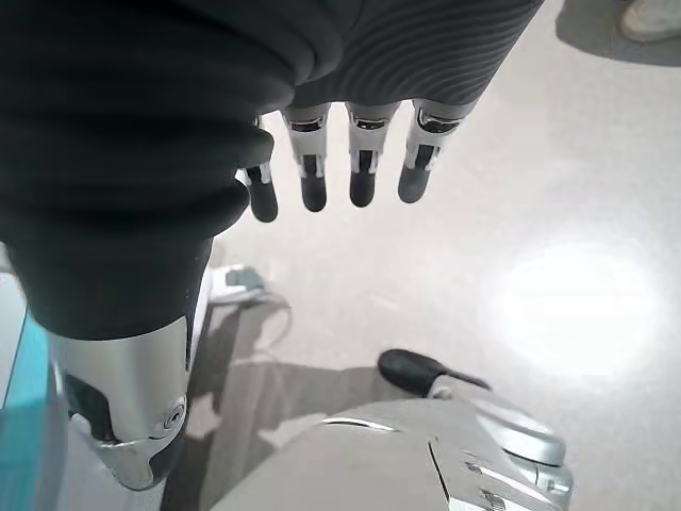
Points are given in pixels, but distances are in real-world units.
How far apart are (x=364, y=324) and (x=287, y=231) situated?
0.233m

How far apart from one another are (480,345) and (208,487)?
1.885 feet

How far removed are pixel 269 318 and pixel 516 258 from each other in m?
0.458

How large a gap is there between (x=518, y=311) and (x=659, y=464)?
289 mm

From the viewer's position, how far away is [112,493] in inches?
17.05

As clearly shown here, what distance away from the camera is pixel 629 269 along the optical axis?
0.506 meters

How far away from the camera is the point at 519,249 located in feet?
1.791

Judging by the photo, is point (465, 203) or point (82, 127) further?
point (465, 203)

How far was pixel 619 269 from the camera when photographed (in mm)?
509

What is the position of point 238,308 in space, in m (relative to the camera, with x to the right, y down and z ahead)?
(-0.197, 0.100, 0.656)

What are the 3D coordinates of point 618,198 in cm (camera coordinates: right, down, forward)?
(44.5, -9.5, 51.9)

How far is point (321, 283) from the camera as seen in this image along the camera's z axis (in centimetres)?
62.6

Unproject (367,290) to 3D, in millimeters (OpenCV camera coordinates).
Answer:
(56, 59, 604)

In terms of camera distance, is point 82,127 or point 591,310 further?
point 591,310

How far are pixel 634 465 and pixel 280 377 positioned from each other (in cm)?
58.0

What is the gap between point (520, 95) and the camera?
56.3 centimetres

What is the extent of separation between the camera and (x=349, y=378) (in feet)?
1.978

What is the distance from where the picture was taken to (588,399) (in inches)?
19.86

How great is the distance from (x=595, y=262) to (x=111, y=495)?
77.4 centimetres

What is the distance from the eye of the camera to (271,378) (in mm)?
637

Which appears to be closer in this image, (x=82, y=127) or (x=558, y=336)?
(x=82, y=127)
